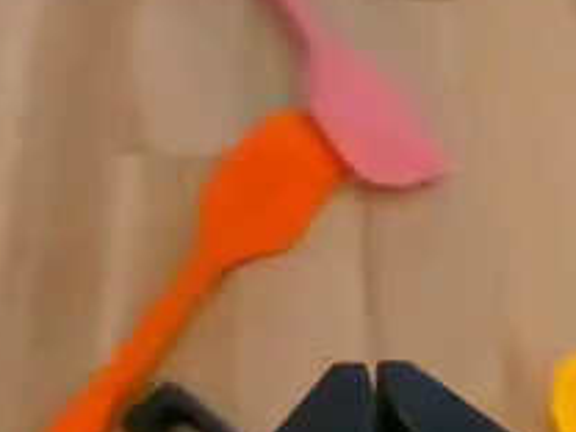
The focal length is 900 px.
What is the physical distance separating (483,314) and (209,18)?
164 mm

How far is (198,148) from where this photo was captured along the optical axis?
1.095ft

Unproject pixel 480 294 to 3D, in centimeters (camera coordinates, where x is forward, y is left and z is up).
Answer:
(30.3, -6.5, -2.7)

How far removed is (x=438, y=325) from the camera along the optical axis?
0.972 feet

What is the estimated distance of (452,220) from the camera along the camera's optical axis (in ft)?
1.043

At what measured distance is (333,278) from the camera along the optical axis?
1.002ft

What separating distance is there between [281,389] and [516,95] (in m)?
0.150

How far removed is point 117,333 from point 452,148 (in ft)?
0.456

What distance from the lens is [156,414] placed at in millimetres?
268

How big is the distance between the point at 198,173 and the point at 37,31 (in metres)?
0.096

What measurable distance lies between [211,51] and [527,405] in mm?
181

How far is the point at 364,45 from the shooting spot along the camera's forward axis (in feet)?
1.183

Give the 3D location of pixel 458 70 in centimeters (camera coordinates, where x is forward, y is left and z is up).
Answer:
(35.4, -6.7, 5.7)

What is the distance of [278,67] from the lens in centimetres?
35.4

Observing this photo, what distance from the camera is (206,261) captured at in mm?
305

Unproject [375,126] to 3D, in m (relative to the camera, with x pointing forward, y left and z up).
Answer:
(0.335, -0.032, 0.033)

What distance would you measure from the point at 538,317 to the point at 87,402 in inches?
5.88

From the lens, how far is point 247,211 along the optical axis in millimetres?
315
